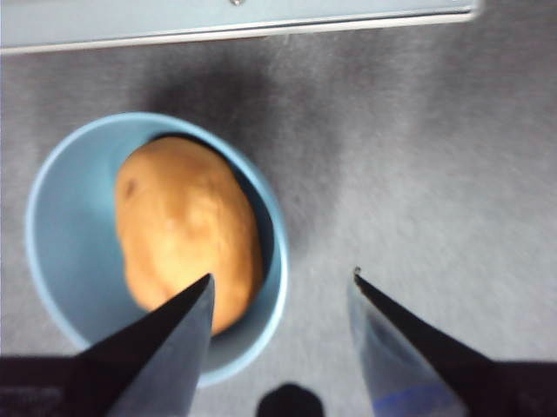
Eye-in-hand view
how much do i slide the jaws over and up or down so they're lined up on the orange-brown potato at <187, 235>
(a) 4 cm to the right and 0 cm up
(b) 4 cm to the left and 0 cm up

b

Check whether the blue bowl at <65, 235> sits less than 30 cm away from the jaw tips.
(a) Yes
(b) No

a

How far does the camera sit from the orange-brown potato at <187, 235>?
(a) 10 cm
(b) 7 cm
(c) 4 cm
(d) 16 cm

d

